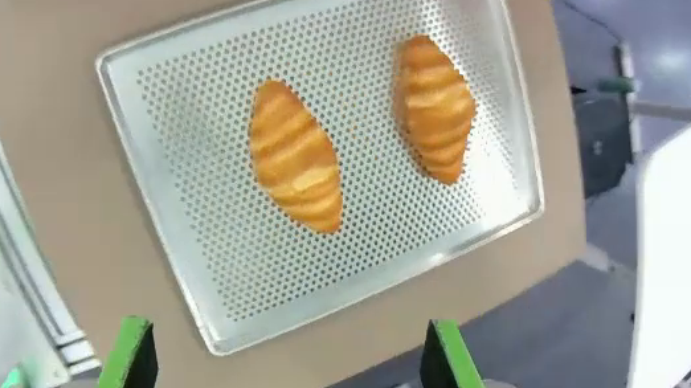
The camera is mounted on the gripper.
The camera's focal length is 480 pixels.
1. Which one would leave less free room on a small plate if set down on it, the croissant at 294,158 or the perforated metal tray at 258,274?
The perforated metal tray.
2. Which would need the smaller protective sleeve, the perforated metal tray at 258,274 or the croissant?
The croissant.
